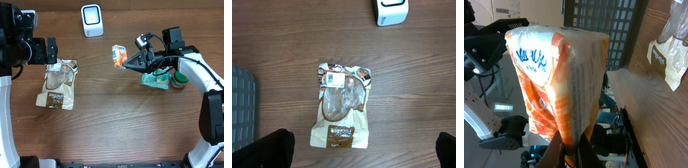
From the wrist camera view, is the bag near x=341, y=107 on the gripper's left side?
Yes.
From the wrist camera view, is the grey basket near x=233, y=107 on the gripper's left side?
Yes.
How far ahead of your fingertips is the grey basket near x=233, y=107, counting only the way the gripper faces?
Approximately 180 millimeters.
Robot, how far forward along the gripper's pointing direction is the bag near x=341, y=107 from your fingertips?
Approximately 279 millimeters.
